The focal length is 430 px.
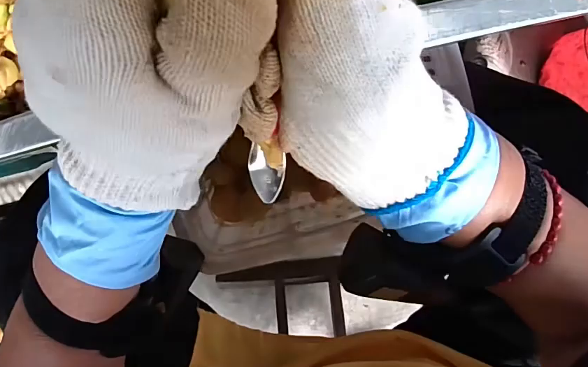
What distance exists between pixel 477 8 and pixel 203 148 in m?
0.208

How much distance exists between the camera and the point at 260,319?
2.667 feet

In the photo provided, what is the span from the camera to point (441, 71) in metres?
0.467

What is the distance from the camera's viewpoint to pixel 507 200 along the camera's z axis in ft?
0.545

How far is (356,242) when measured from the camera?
0.212 meters

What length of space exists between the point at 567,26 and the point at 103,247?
0.941m

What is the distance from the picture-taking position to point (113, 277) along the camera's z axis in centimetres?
17.3

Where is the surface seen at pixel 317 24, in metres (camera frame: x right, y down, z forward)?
(0.007, -0.044, 0.116)

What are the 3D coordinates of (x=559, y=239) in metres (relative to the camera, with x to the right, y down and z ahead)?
(0.129, 0.030, 0.178)

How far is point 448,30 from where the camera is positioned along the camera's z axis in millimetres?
248

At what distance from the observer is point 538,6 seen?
24.7cm

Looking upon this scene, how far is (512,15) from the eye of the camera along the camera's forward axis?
0.248 m

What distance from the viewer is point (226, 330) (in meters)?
0.382

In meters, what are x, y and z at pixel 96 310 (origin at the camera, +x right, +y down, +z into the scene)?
(-0.090, 0.062, 0.181)
